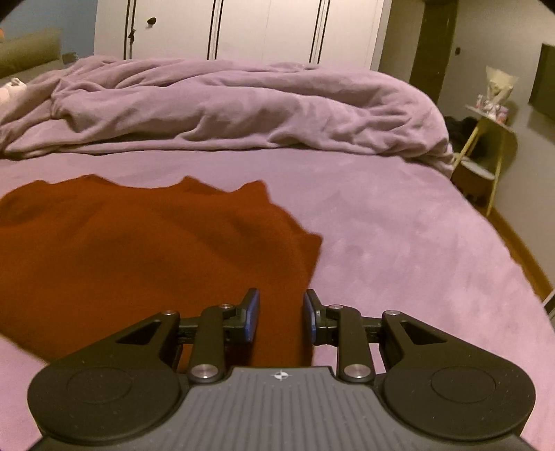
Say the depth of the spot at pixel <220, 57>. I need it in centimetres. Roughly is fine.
172 centimetres.
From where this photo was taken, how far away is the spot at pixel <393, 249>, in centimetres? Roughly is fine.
28 centimetres.
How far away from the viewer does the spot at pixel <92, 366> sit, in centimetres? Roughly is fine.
5 centimetres.
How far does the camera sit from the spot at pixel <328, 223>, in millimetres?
302 millimetres.
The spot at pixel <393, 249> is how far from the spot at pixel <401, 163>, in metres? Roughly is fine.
0.31 metres.
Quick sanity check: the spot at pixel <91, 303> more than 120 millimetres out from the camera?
Yes.
